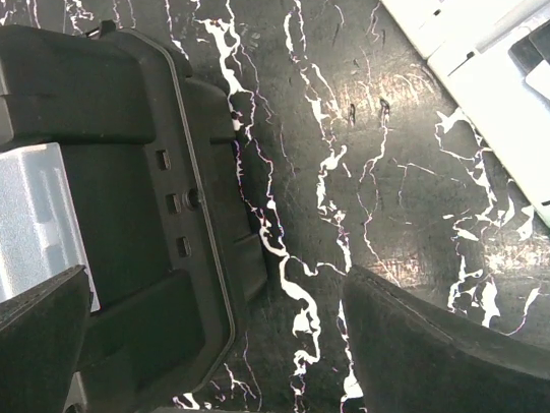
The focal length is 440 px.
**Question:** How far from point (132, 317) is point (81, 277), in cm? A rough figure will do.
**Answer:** It's about 6 centimetres.

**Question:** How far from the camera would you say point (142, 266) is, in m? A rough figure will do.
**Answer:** I'd estimate 0.20 metres.

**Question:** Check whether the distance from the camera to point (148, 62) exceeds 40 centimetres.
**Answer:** no

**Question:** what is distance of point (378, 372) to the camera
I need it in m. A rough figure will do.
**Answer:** Roughly 0.12 metres from the viewpoint.

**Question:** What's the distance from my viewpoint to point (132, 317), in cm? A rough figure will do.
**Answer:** Point (132, 317) sits about 19 centimetres away.

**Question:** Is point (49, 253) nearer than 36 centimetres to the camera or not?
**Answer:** yes

